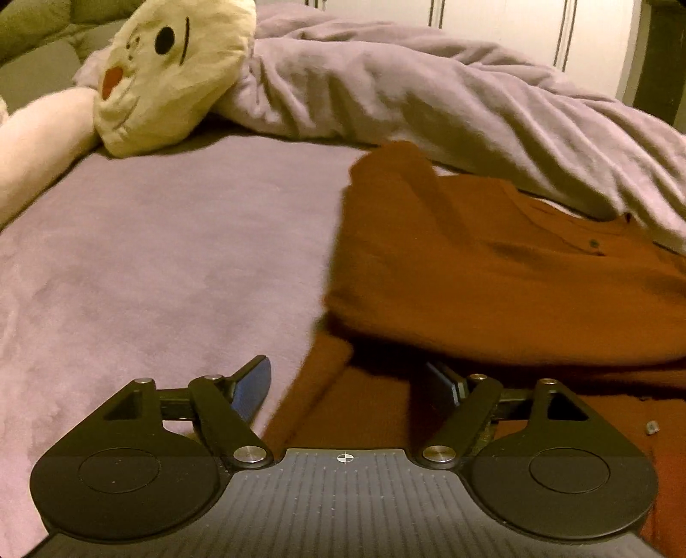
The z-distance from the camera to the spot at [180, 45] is 11 in.
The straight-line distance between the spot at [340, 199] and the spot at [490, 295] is 7 in.
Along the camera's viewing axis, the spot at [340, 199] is 11 in out.
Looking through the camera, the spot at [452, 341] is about 6 in away.
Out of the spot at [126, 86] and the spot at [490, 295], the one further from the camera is the spot at [126, 86].
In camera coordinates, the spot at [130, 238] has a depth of 9 in.
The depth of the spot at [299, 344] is 7 in.
